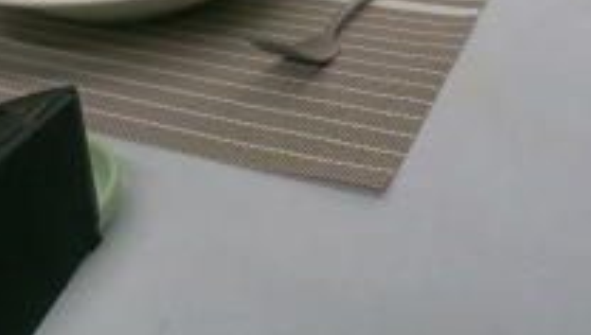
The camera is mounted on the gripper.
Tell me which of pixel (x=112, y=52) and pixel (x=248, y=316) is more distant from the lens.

pixel (x=112, y=52)

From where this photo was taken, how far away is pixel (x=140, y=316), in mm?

around 184 millimetres

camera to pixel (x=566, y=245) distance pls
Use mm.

around 187 millimetres

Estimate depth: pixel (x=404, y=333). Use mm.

around 169 millimetres

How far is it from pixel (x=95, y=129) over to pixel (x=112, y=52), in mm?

around 67 millimetres

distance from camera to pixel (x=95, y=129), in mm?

around 260 millimetres

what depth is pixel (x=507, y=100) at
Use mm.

around 254 millimetres

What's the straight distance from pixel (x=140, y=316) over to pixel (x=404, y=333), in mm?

around 75 millimetres

